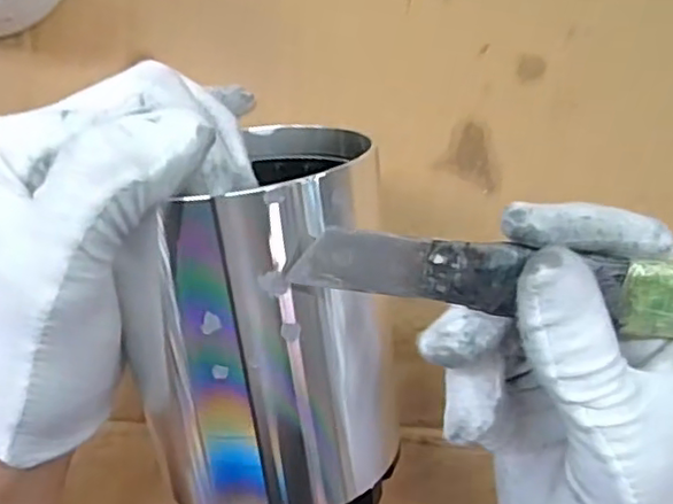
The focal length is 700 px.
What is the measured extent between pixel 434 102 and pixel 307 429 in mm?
158

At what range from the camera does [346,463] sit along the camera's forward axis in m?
0.23

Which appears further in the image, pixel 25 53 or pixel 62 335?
pixel 25 53

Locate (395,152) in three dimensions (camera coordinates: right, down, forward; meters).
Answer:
(0.026, -0.043, 0.310)

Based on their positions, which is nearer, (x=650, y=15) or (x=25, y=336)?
(x=25, y=336)

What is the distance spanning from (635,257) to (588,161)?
0.415 feet

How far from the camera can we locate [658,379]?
0.642 feet

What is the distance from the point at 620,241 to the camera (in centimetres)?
19.0

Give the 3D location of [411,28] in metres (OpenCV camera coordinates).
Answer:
(0.033, -0.096, 0.316)

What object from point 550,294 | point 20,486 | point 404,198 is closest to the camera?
point 550,294

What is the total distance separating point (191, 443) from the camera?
227 mm

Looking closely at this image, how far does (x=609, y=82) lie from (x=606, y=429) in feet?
0.61

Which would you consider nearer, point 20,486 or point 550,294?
point 550,294

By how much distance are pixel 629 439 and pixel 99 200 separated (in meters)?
0.15

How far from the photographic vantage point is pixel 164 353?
212 mm

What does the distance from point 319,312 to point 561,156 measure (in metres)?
0.15

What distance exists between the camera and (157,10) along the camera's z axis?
12.38 inches

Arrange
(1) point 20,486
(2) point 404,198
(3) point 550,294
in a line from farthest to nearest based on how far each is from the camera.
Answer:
(2) point 404,198 > (1) point 20,486 > (3) point 550,294

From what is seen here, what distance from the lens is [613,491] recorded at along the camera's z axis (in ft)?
0.60

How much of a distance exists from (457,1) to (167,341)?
20.0 centimetres

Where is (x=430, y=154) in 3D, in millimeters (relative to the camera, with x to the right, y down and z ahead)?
(41, -42, 310)

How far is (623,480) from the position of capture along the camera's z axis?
181 millimetres

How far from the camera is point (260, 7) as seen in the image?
0.32m
